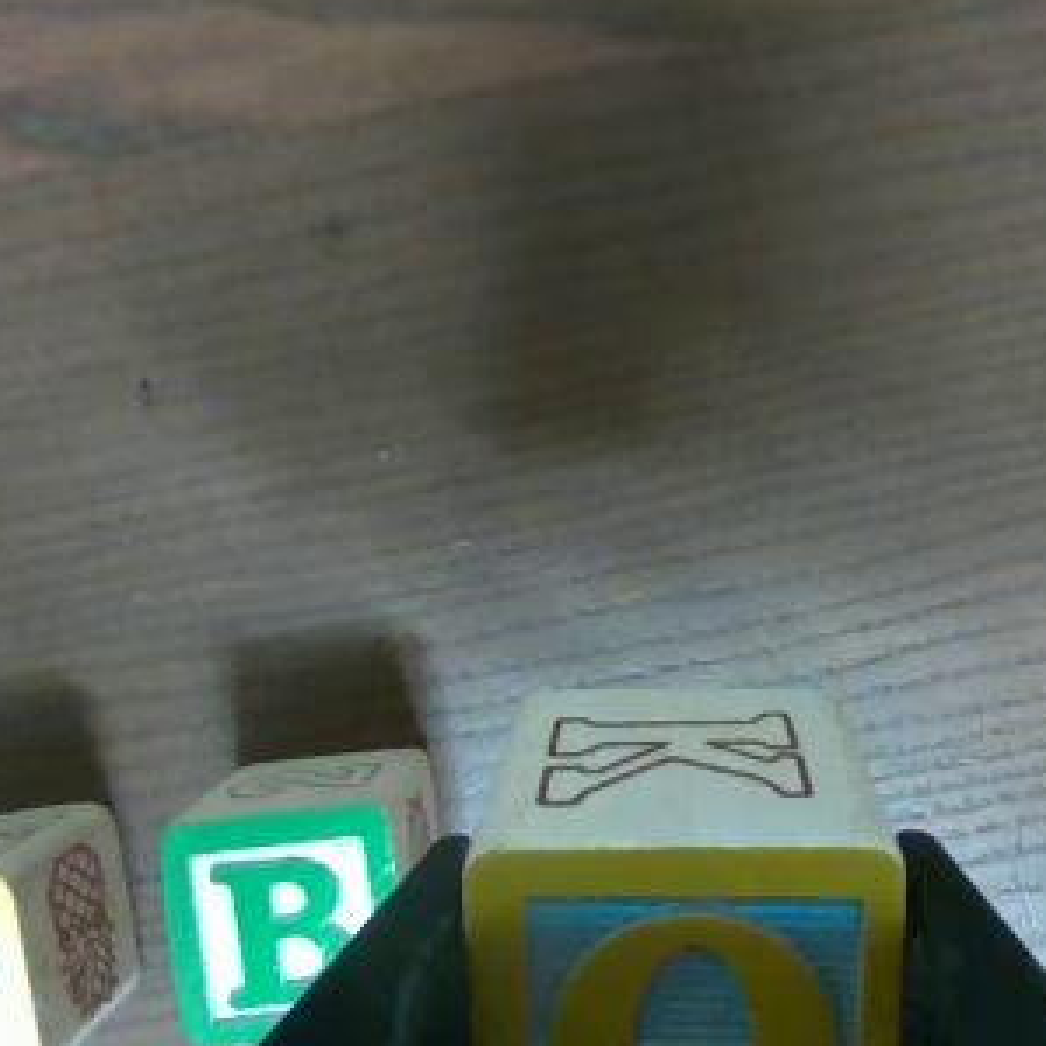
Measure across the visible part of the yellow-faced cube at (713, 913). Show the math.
True size ≈ 2.9 cm
Edge pixels: (467, 913), (904, 913)
Size in pixels = 904 - 467 = 437 px
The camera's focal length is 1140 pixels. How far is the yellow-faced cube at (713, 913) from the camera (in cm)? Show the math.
Depth = focal length × true size / size in pixels = 1140 × 2.9 / 437 = 7.6 cm
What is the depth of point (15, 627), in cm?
17.4
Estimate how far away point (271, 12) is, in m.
0.17
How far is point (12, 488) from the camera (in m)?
0.17
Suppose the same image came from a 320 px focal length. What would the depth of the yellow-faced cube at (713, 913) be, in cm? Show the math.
Depth = focal length × true size / size in pixels = 320 × 2.9 / 437 = 2.1 cm
